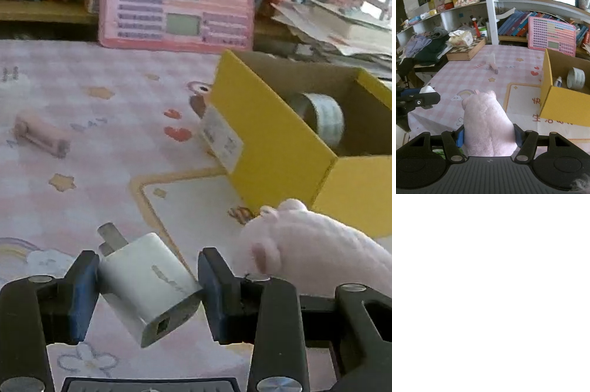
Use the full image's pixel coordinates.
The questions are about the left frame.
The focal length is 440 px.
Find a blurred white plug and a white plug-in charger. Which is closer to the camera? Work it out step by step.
Blurred white plug: at (7, 92), depth ~ 46.0 cm
White plug-in charger: at (151, 286), depth ~ 13.1 cm
Comparison: 13.1 < 46.0
Answer: white plug-in charger
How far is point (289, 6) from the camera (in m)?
0.919
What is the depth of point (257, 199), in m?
0.434
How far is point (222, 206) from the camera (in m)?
0.442
